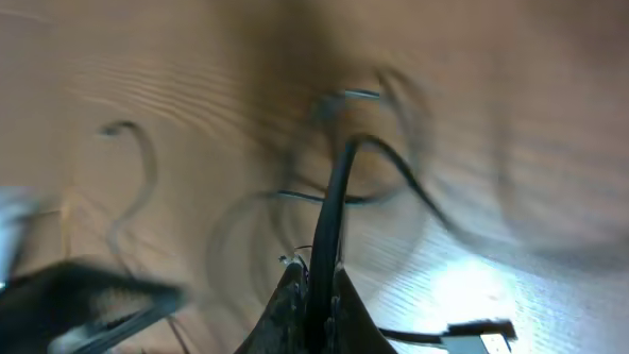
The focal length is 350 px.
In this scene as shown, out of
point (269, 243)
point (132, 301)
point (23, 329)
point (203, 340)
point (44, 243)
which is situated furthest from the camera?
point (44, 243)

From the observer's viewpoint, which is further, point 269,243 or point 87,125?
point 87,125

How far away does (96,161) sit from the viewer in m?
0.648

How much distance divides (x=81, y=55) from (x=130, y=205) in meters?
0.346

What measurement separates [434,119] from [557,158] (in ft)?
0.251

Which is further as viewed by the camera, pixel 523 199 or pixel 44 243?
pixel 44 243

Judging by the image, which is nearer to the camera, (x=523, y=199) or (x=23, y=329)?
(x=23, y=329)

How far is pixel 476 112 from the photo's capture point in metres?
0.224

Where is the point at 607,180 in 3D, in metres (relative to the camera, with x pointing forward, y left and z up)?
(0.186, -0.157, -0.002)

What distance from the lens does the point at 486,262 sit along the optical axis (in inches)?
8.90

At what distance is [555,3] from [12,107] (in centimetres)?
83.4

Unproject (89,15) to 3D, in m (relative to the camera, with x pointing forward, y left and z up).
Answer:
(0.628, 0.422, 0.303)

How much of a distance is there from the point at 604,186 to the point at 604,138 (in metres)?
0.026

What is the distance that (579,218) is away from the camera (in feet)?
0.637

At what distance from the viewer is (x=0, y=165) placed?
25.27 inches

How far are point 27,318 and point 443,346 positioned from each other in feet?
0.842

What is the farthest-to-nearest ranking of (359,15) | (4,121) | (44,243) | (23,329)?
(44,243), (4,121), (359,15), (23,329)

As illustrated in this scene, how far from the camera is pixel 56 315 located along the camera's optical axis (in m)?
0.192

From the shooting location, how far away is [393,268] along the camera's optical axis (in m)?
0.268

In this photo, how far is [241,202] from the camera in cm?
37.9

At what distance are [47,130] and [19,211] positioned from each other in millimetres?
653

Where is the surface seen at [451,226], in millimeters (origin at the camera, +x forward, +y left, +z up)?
(239, -94, -34)

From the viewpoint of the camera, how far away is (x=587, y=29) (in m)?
0.186
